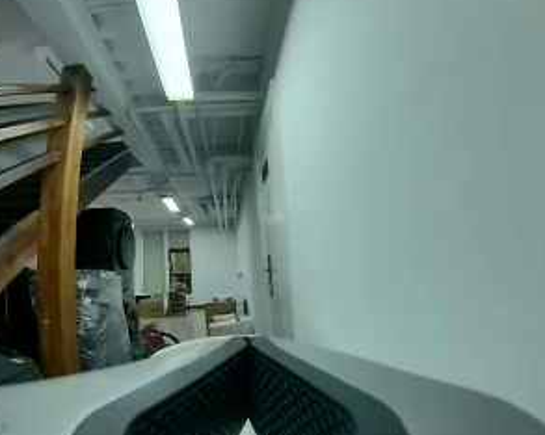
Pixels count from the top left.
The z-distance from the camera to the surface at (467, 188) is 0.35 metres.
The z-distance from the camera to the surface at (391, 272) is 0.55 metres.
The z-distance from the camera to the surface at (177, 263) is 4.15 metres.
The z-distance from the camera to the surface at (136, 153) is 2.65 metres.
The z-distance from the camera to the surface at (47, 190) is 1.21 metres.
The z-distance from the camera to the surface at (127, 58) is 1.63 metres.
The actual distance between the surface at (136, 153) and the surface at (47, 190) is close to 1.55 metres.
